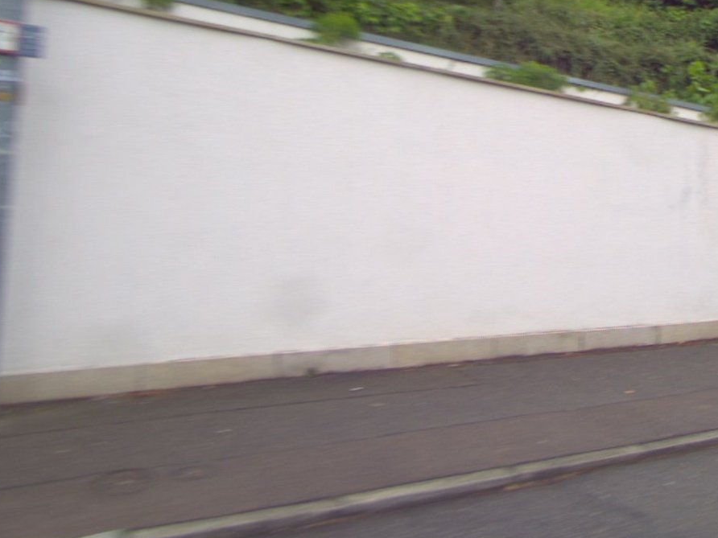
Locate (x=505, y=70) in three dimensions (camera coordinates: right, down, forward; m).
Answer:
(1.52, -1.97, 7.97)

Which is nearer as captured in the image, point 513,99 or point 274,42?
point 274,42

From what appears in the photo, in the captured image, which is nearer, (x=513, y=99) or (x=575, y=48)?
(x=513, y=99)

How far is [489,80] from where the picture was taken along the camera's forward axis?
7886 millimetres

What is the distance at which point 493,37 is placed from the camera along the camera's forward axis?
9286 millimetres

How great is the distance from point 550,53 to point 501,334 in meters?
4.03

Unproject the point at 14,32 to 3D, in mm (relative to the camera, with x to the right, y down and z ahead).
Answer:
(-2156, -1473, 5556)

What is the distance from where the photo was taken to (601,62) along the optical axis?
9.70 m

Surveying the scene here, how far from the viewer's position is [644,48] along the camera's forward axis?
32.5 ft

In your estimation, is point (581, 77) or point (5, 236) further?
point (581, 77)

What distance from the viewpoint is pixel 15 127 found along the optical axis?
5.99 metres

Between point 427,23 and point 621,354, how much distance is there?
4302 mm

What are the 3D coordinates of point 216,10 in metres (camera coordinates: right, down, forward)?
(-1.20, -2.17, 7.14)

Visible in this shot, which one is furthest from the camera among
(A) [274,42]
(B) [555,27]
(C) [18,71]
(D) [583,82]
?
(B) [555,27]

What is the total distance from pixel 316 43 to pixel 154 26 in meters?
1.27

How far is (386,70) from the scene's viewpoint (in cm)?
684

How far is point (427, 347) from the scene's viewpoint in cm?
713

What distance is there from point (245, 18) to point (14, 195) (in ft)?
7.91

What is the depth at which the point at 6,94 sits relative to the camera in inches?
224

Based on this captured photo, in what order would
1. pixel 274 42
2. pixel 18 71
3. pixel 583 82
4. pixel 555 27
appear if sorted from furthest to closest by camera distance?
pixel 555 27 → pixel 583 82 → pixel 274 42 → pixel 18 71

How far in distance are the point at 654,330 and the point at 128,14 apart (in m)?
5.65

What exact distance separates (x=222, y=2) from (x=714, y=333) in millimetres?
6009

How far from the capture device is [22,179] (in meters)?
6.03
